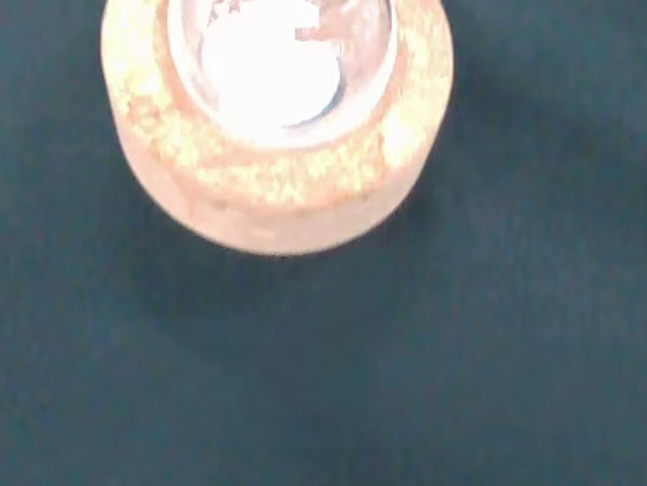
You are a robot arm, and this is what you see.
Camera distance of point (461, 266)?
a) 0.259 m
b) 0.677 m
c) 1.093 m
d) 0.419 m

a

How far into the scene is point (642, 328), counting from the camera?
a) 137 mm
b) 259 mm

b

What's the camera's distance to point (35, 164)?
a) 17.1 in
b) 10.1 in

b

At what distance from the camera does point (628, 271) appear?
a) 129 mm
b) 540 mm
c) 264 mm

c

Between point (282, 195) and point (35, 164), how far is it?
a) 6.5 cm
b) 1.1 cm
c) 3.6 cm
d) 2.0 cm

a

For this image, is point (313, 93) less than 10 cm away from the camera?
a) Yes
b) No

b

